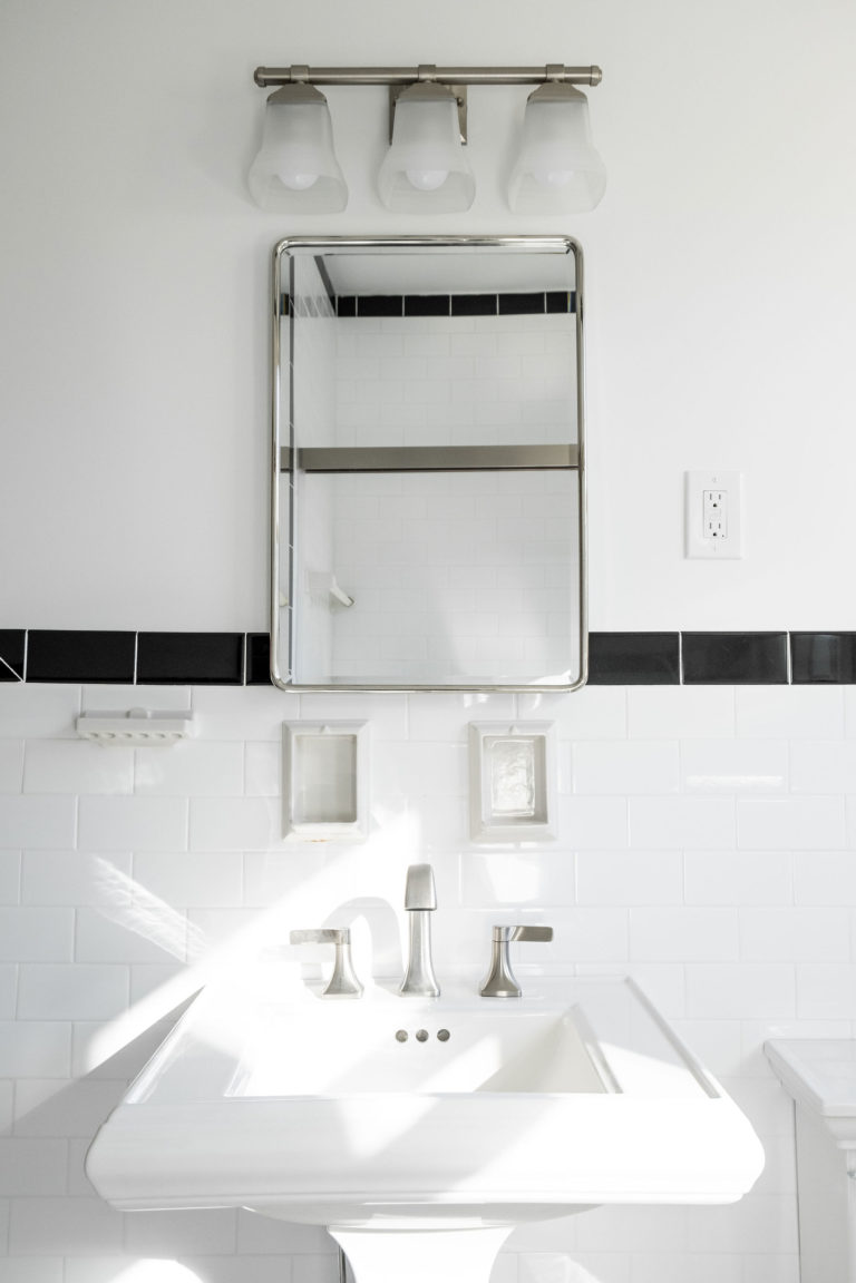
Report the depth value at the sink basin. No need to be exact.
About 1.5 m.
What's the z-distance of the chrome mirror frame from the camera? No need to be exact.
About 2.0 m.
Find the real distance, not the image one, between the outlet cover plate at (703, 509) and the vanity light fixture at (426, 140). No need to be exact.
About 0.6 m.
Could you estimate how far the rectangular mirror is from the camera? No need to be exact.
About 2.0 m.
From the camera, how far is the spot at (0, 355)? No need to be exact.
About 2.1 m.
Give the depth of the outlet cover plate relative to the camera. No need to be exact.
About 2.0 m.
